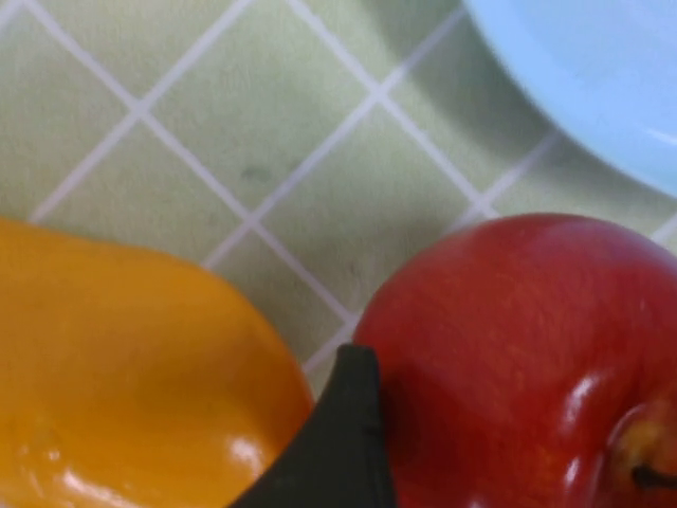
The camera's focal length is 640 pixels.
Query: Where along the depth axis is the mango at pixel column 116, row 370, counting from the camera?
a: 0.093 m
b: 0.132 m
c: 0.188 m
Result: b: 0.132 m
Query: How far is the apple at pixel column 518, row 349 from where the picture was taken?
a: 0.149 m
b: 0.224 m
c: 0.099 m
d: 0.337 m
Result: c: 0.099 m
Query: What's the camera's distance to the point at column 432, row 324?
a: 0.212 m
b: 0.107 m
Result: b: 0.107 m
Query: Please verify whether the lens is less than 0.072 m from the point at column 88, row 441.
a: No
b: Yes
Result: a: No
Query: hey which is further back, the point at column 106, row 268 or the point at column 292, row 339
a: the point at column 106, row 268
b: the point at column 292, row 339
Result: b: the point at column 292, row 339
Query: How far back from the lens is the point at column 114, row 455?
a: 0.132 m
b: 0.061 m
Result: a: 0.132 m
